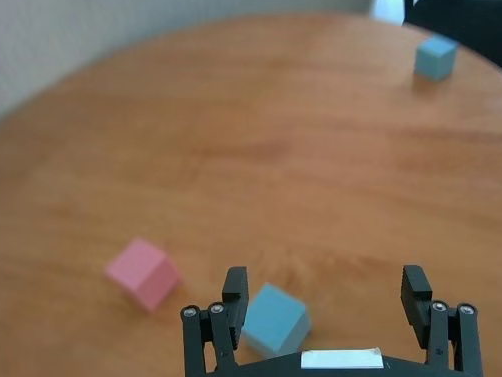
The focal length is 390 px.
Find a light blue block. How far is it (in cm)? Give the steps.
Position in the image: (277, 325)
Edge pixels: (259, 351), (291, 297)
Span in pixels = √((291 - 259)² + (351 - 297)²) = 63 px
Actual span ≈ 3.5 cm
Distance from the camera = focal length · actual span / span in pixels = 390 · 3.5 / 63 = 21.7 cm
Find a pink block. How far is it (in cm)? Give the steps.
Position in the image: (143, 270)
Edge pixels: (122, 252), (169, 292)
Span in pixels = √((169 - 122)² + (292 - 252)²) = 62 px
Actual span ≈ 4.2 cm
Distance from the camera = focal length · actual span / span in pixels = 390 · 4.2 / 62 = 26.4 cm
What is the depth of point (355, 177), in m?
0.33
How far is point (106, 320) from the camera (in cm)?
26.6
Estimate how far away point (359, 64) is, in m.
0.46
